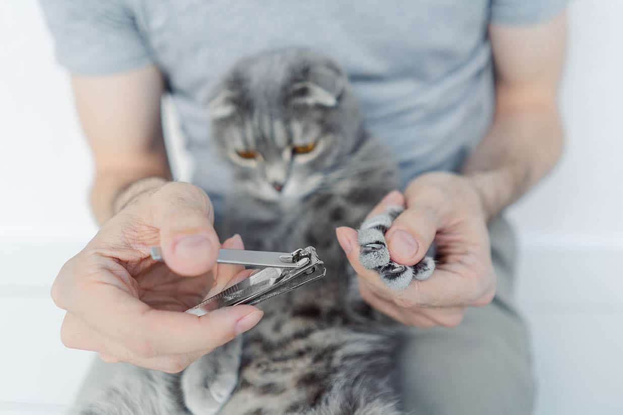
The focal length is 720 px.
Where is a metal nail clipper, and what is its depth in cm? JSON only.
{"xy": [262, 280], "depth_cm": 32.5}
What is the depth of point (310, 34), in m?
0.438
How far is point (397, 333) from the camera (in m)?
0.421
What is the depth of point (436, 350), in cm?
40.5
